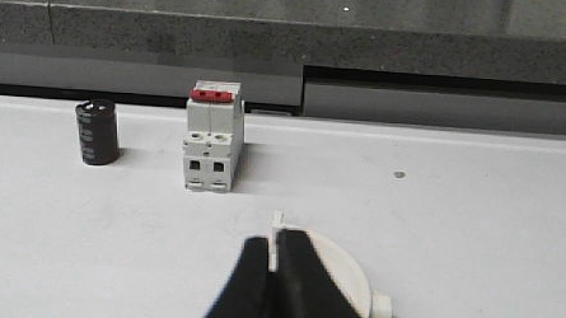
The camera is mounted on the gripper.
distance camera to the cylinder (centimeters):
49.2
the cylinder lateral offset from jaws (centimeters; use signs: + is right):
-14.4
